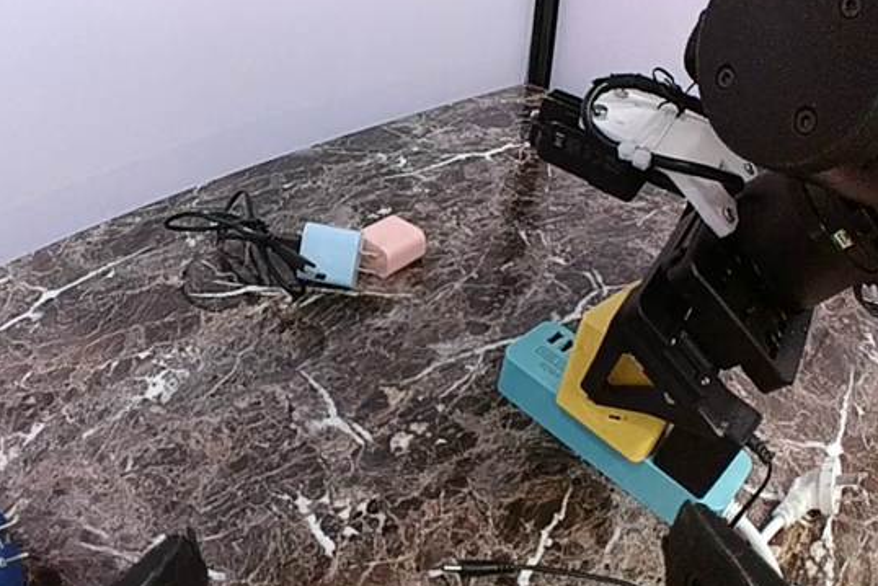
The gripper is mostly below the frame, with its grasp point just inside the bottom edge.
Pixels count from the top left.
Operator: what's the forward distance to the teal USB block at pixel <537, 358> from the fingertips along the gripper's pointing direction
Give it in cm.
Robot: About 21.1 cm.
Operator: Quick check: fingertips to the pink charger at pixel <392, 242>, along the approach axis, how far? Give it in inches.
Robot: About 13.2 in.
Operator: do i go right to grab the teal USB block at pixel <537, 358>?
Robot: Yes.
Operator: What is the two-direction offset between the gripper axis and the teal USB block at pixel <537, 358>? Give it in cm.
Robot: Right by 7.8 cm, then down by 9.1 cm.
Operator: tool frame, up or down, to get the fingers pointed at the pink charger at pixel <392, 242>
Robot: Down.
